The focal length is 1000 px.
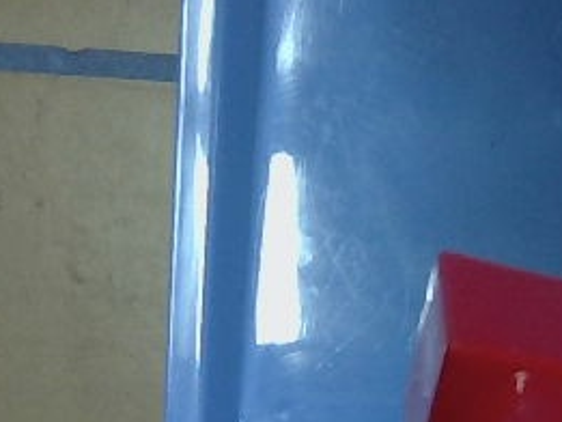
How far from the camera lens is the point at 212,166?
0.297 metres

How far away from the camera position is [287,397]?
1.194 feet

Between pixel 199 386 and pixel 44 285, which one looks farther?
pixel 44 285

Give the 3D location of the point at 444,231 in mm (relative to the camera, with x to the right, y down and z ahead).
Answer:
(56, 7, 338)

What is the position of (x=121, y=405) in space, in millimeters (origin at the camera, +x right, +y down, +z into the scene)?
(-59, 73, 388)

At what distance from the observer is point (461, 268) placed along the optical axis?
0.585ft

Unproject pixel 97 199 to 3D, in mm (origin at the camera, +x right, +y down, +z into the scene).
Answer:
(-63, -4, 360)

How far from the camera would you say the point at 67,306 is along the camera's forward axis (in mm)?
375

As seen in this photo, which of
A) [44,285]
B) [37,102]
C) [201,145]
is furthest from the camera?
[44,285]

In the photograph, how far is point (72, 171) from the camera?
35.7 cm

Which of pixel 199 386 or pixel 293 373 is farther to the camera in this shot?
pixel 293 373

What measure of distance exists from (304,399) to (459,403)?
22.0 cm

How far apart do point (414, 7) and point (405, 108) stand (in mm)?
33

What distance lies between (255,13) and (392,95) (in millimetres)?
52

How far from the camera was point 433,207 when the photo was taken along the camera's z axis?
13.19 inches

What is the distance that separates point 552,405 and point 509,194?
19.6 cm

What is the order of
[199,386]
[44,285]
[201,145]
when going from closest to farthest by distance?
[201,145] → [199,386] → [44,285]

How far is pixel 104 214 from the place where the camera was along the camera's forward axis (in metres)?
0.362

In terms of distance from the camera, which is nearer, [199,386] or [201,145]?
[201,145]

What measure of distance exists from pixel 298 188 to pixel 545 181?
0.273ft

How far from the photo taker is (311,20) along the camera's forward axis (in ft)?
1.040

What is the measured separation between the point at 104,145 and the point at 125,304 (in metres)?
0.060

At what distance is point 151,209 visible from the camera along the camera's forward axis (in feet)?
1.177
